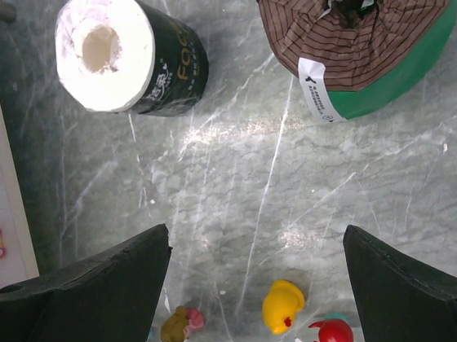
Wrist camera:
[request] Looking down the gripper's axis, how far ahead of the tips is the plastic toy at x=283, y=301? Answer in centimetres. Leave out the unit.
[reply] 4.3
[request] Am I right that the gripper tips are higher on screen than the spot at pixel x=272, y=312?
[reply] yes
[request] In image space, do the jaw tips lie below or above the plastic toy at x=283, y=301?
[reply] above
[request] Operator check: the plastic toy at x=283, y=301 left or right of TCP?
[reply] right
